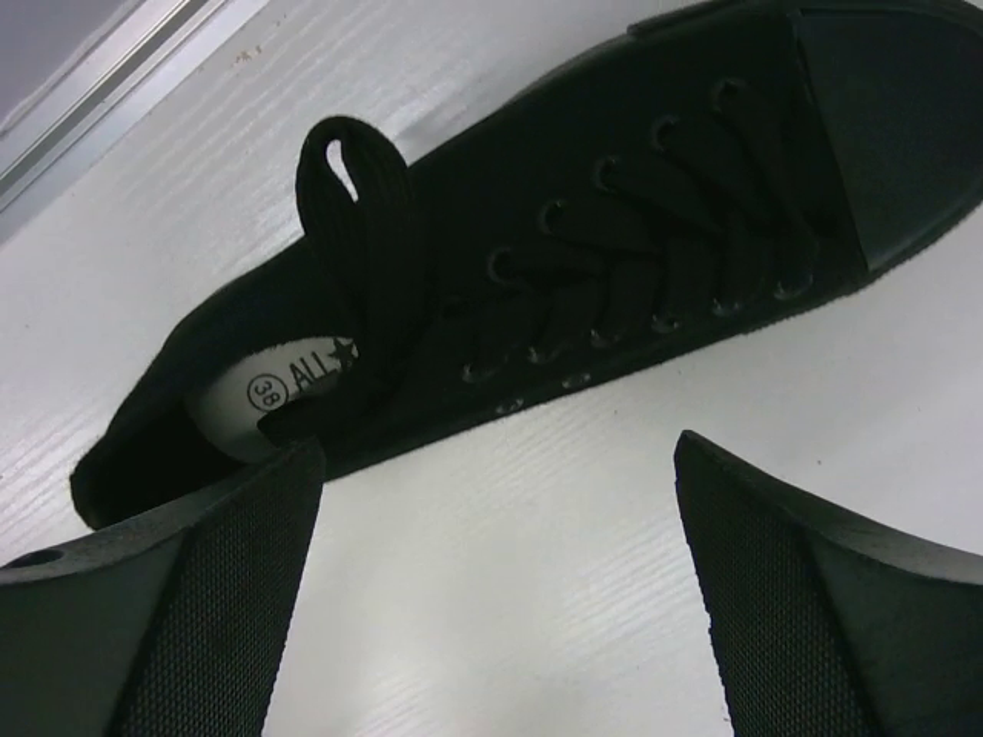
Q1. After a quarter turn counterclockwise, is the black toe cap at <896, 76> above or below the black shoe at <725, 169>?
A1. above

Q2. To approach the black shoe from the side away from the black toe cap at <896, 76>, do I come in from the left or right, in the camera view?
A2. left

